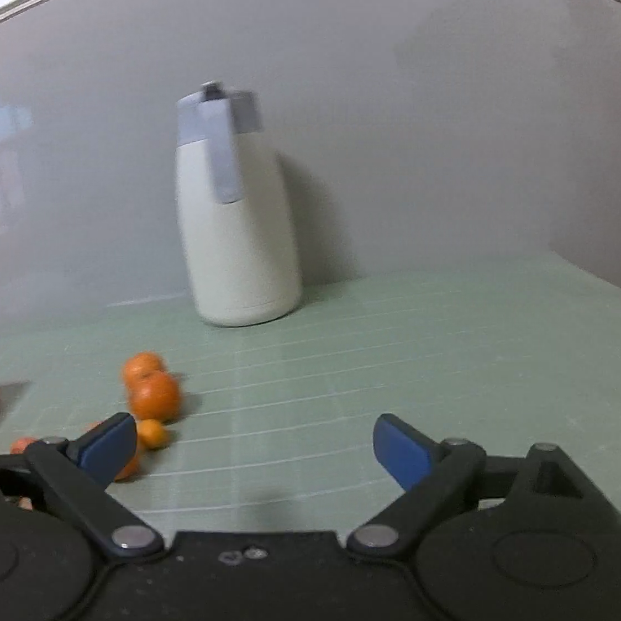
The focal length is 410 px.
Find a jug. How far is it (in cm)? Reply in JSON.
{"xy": [239, 222], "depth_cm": 41.2}
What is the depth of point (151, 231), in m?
0.546
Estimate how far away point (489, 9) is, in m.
0.418
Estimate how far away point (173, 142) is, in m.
0.505
